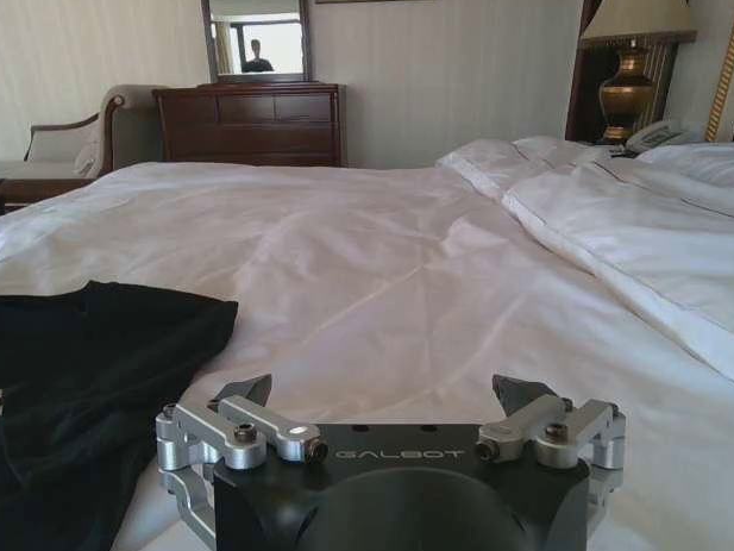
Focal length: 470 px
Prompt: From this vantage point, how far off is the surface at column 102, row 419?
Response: roughly 0.36 metres

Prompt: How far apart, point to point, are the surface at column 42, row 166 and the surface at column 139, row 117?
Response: roughly 0.80 metres

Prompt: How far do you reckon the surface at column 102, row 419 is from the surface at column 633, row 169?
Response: roughly 0.98 metres

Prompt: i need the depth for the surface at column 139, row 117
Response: roughly 2.91 metres

